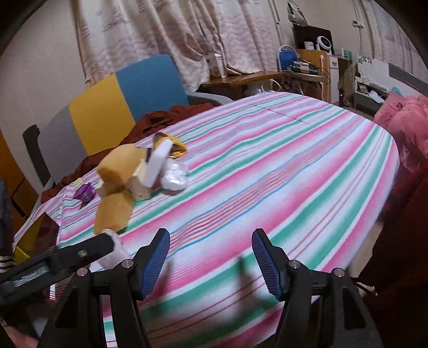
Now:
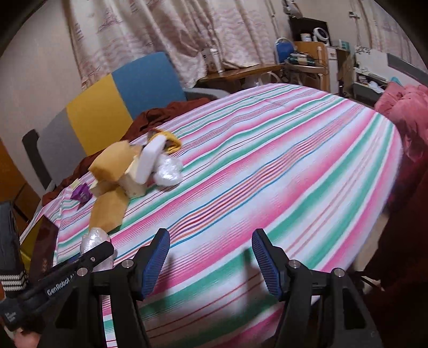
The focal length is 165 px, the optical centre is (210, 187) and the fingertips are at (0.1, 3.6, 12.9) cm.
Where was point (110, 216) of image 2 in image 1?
[117, 218]
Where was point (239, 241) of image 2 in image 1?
[243, 245]
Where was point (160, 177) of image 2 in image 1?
[167, 181]
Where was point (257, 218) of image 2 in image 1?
[261, 224]
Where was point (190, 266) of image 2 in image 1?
[195, 269]
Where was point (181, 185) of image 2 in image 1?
[188, 190]
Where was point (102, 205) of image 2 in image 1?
[108, 207]
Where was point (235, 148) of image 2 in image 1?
[240, 156]
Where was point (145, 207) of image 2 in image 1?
[151, 210]
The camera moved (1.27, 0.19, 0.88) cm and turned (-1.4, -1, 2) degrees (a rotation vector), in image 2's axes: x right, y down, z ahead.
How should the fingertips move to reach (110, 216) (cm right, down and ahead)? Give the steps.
Same point in image 1: (117, 218)
Lens distortion: too large to triangulate
Estimated depth ≈ 20.0 cm
Right of the camera ≈ -14.1 cm
Down from the camera ≈ 4.2 cm
From the fingertips = (right, down, depth) − fingertips = (-14.1, 4.2, 20.0) − (0.1, 3.6, 12.9) = (-14.2, 0.6, 7.1) cm
If I closed now, would that point be between the fingertips? no
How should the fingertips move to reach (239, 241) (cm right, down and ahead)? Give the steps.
Same point in image 1: (243, 245)
Lens distortion: small
Corrected for the turn = (243, 245) rotated by (1.4, 1, -2) degrees = (248, 239)
Shift in x = 248 − 239 = 9 px, too small to triangulate
Estimated depth ≈ 15.1 cm
Right of the camera ≈ 2.8 cm
Down from the camera ≈ 5.2 cm
From the fingertips = (right, down, depth) − fingertips = (2.8, 5.2, 15.1) − (0.1, 3.6, 12.9) = (2.7, 1.6, 2.2) cm
If I closed now, would that point be between the fingertips? no
